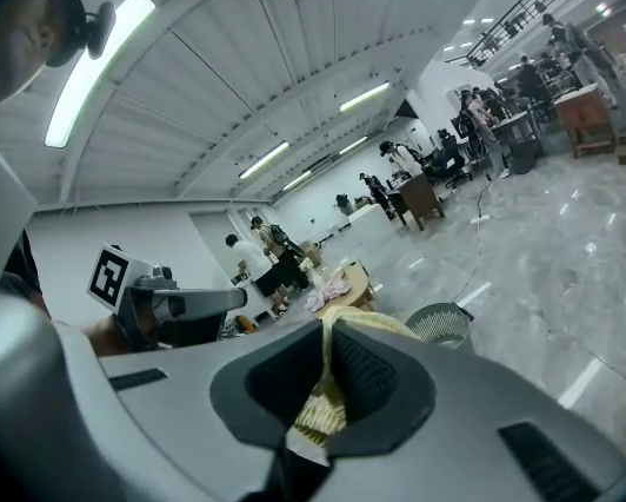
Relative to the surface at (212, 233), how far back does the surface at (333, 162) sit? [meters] ~1.05 m
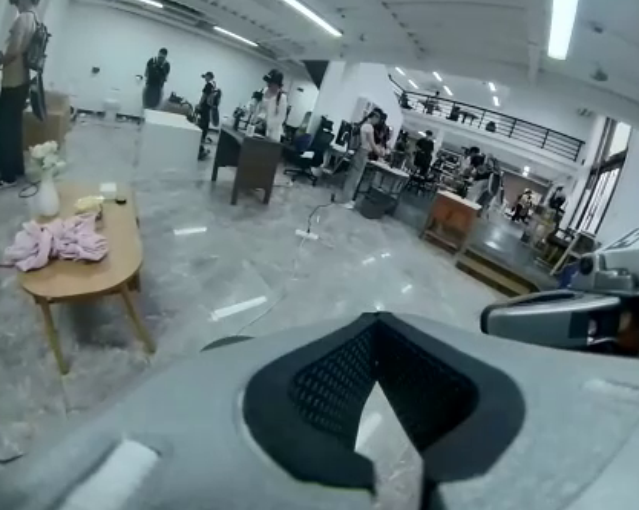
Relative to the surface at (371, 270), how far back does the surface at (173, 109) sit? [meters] ~1.74 m
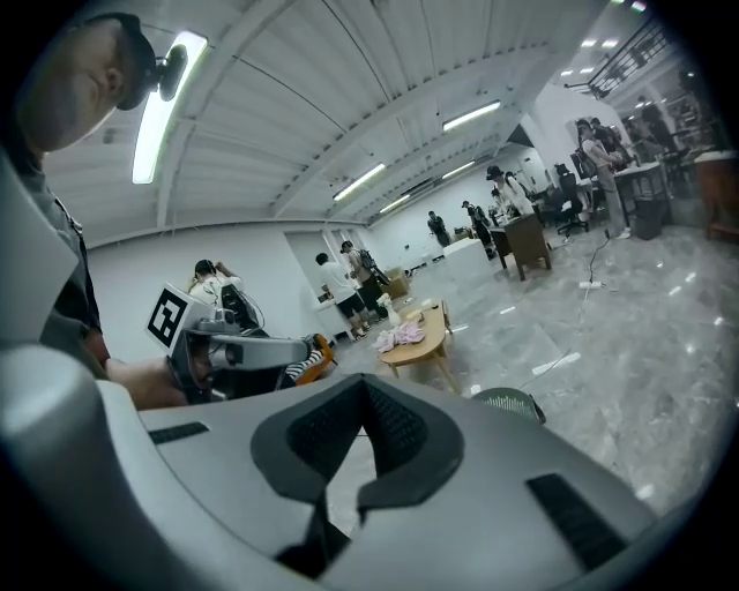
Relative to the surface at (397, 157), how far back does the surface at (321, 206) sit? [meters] ~0.81 m
